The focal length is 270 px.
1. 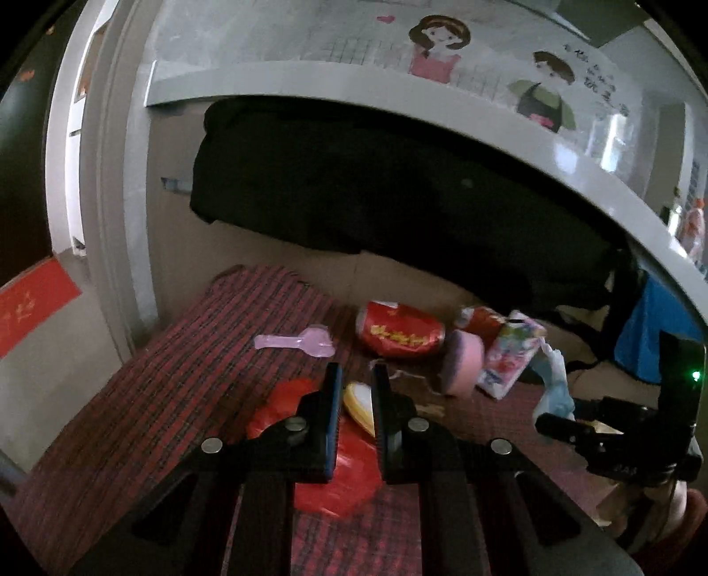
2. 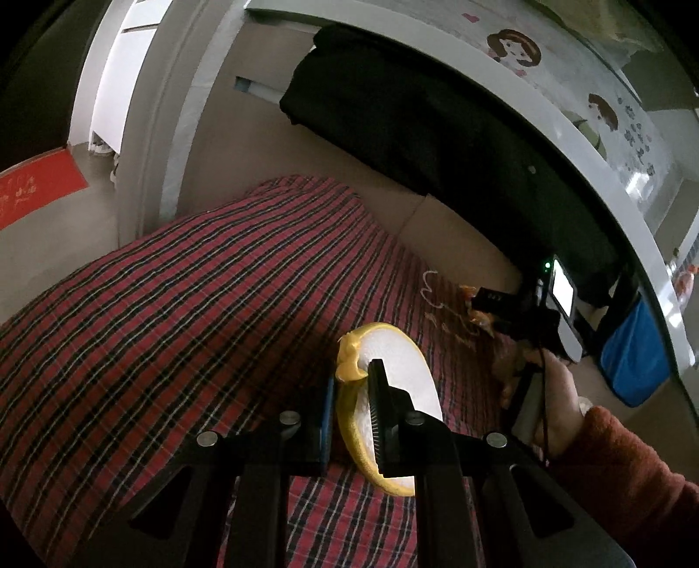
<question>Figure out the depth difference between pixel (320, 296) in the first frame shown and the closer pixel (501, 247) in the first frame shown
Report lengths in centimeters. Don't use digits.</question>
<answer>Twelve centimetres</answer>
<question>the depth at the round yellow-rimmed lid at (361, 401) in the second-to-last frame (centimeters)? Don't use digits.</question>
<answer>Nineteen centimetres</answer>
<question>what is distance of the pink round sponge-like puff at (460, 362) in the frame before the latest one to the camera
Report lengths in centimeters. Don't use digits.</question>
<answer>Twenty-eight centimetres</answer>
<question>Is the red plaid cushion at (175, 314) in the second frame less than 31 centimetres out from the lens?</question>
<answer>Yes</answer>
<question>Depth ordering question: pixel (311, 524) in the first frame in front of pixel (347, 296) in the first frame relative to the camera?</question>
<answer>Yes</answer>
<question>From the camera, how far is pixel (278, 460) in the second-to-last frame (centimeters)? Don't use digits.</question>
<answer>Six centimetres</answer>
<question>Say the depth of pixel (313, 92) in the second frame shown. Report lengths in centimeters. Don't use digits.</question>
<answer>Thirty centimetres</answer>
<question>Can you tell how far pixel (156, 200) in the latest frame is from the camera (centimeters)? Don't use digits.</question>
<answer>Forty-eight centimetres</answer>
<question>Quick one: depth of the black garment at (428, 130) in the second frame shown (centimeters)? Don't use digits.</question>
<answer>Thirty-one centimetres</answer>
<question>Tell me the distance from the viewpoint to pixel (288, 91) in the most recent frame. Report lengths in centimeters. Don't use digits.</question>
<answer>Thirty centimetres</answer>
